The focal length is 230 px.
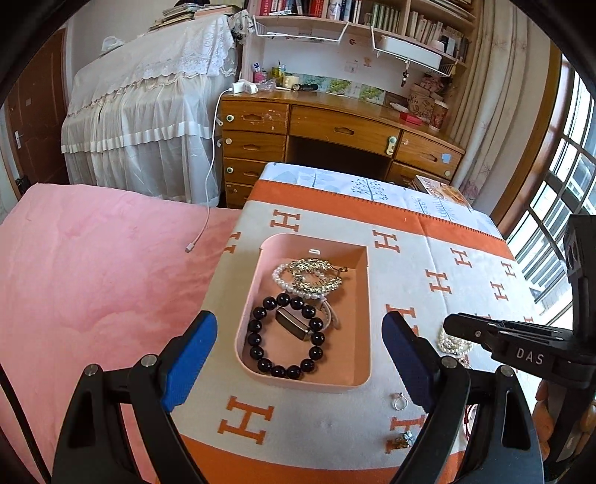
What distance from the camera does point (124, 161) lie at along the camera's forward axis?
100.5 centimetres

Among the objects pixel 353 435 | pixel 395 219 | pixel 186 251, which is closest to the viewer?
pixel 353 435

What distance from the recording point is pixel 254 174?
113.8 centimetres

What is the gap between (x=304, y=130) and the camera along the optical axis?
92.6cm

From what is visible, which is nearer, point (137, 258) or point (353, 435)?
point (353, 435)

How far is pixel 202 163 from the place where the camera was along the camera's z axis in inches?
41.78

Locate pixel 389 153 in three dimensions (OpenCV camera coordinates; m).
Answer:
(0.419, -0.452, 0.911)

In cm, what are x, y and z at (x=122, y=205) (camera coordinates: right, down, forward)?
(-54.9, -14.8, 55.7)

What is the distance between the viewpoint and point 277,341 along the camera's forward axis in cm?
24.1

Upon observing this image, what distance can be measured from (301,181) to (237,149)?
0.746 meters

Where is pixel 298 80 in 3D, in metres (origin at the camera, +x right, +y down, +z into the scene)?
(0.008, -1.014, 1.072)

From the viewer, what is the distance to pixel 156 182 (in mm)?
1147

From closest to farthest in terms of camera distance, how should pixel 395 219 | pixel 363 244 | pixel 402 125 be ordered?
1. pixel 363 244
2. pixel 395 219
3. pixel 402 125

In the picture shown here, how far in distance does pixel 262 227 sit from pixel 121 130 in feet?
4.152

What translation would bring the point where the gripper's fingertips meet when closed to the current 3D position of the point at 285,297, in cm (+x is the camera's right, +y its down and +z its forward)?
(-1.2, 1.3, 11.3)

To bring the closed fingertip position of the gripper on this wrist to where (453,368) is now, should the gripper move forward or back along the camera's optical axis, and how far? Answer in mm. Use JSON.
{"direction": "back", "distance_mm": 68}

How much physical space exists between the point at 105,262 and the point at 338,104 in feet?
3.604

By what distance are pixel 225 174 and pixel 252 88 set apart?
49.6cm

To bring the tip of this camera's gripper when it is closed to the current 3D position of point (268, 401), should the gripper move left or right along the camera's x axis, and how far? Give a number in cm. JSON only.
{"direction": "left", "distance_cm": 2.8}

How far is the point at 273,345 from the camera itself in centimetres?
23.7

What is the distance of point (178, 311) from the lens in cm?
37.8

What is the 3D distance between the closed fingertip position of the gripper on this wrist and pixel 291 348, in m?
0.128

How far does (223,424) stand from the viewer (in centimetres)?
17.1

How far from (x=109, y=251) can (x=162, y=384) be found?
582mm

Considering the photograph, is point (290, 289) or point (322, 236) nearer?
point (290, 289)

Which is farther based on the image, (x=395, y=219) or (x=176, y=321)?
(x=395, y=219)

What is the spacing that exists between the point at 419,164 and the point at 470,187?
12.20 inches
